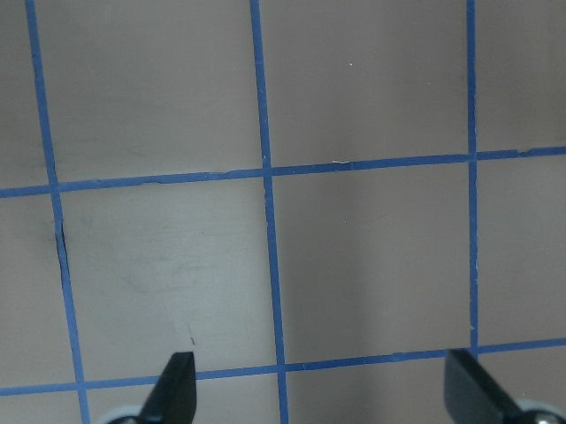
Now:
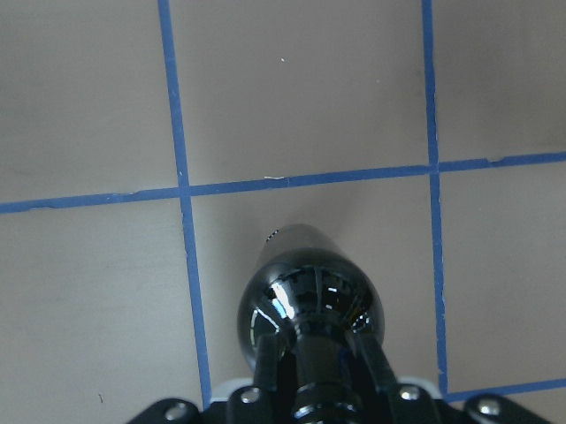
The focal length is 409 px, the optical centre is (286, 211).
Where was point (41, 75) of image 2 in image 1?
[155, 74]
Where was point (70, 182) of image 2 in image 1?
[175, 162]
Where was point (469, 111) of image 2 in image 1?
[503, 110]
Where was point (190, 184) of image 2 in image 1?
[272, 166]
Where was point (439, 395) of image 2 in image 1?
[471, 347]
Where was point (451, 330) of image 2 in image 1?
[482, 293]
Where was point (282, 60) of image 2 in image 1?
[350, 65]
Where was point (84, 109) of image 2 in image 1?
[189, 102]
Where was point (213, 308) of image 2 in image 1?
[287, 269]
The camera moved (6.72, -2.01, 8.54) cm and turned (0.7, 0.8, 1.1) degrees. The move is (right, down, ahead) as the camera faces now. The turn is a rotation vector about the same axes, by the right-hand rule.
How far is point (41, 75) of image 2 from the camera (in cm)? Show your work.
Match in image 1: (155, 74)
Lens distortion: small
With the camera's turn undone = (155, 74) rotated by (-0.7, -0.8, -1.1) degrees = (147, 82)
Disparity in x = 147 - 41 = 106 px
Pixels from centre = 147 - 286 = -139 px
Depth = (focal length * move right - pixels from centre * move ahead) / disparity = (409 * 6.72 - (-139) * 8.54) / 106 = (2748.48 - (-1187.06)) / 106 = 3935.54 / 106 = 37.1 cm
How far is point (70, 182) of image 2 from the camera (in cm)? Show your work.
Match in image 1: (175, 162)
Lens distortion: small
With the camera's turn undone = (175, 162) rotated by (-0.7, -0.8, -1.1) degrees = (168, 169)
Disparity in x = 168 - 70 = 98 px
Pixels from centre = 168 - 286 = -118 px
Depth = (focal length * move right - pixels from centre * move ahead) / disparity = (409 * 6.72 - (-118) * 8.54) / 98 = (2748.48 - (-1007.72)) / 98 = 3756.2 / 98 = 38.3 cm
